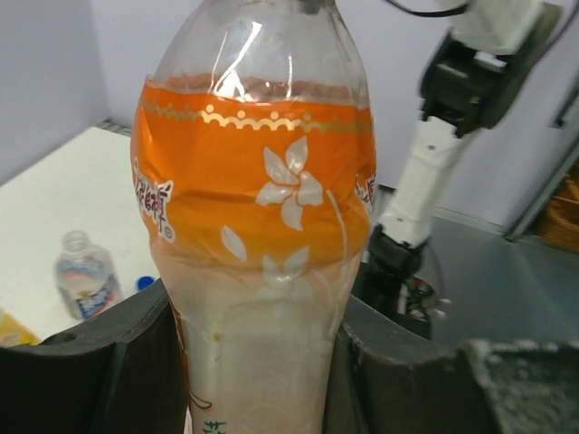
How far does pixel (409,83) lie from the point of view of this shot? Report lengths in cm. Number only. 77.8
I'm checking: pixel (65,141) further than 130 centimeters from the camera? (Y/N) N
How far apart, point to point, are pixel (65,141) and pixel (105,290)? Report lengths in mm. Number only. 600
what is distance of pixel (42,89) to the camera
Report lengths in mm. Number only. 802
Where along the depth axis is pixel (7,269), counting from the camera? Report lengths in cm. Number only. 61.7
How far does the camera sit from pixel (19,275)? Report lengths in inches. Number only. 24.1
